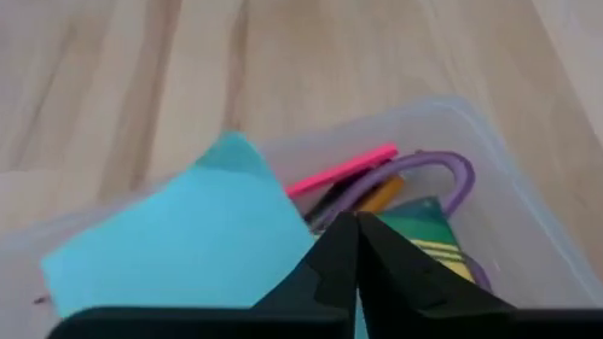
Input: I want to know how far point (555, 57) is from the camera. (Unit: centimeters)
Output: 21.9
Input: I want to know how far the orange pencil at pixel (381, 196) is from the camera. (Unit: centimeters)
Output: 17.8
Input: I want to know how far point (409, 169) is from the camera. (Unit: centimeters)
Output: 19.0
